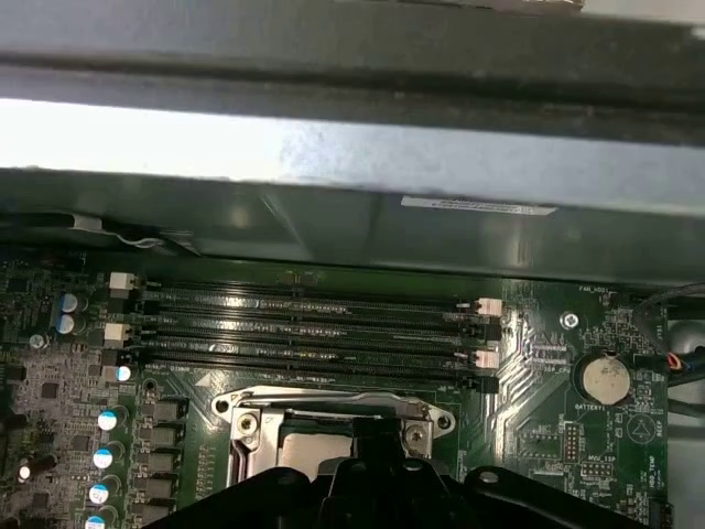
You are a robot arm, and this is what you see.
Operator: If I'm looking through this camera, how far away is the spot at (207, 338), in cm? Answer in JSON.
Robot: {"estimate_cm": 18.6}
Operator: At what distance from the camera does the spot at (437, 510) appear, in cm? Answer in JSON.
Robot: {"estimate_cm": 9.0}
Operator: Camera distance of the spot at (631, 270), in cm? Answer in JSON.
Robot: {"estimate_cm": 15.8}
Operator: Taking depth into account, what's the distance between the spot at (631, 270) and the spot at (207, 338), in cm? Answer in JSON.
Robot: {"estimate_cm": 16.8}
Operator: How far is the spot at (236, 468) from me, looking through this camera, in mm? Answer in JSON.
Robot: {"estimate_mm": 177}
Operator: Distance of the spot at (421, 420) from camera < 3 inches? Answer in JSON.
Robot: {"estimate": false}
